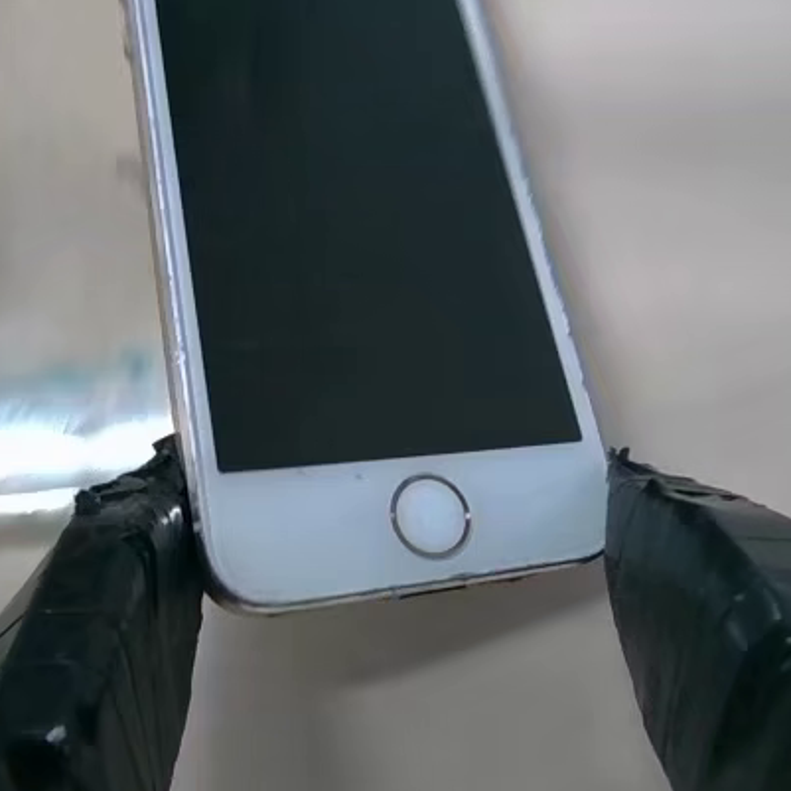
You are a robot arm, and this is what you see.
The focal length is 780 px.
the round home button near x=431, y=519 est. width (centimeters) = 1.0
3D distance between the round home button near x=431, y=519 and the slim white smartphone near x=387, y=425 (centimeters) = 1.3
